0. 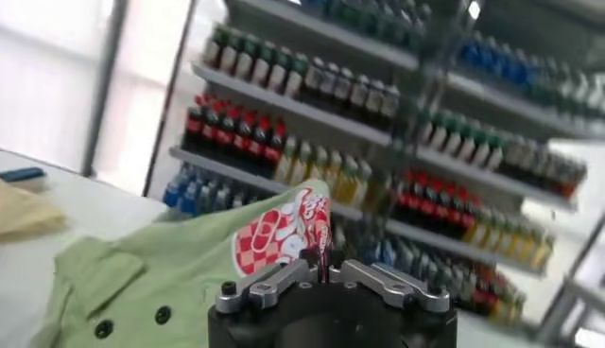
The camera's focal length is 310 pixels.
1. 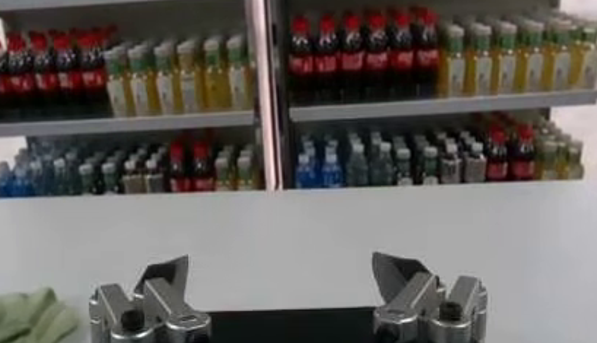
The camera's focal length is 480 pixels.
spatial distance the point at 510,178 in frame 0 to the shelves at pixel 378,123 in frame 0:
0.68 m
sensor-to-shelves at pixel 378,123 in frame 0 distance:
1.39 m
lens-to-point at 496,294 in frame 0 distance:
1.50 m
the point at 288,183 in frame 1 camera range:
1.43 m
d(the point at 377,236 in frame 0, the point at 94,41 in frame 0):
1.81 m
